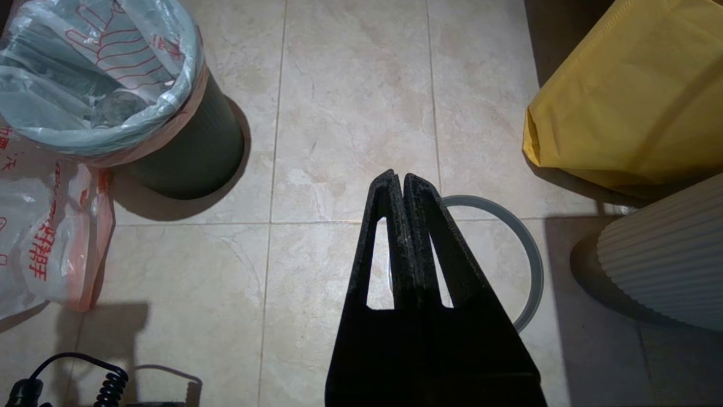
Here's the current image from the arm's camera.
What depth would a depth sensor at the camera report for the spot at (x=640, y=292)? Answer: 521 mm
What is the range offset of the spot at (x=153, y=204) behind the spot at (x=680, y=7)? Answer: 342 mm
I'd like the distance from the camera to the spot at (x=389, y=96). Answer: 769 mm
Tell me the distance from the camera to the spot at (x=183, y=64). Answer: 511 mm
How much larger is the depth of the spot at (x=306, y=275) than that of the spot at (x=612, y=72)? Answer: 182 mm
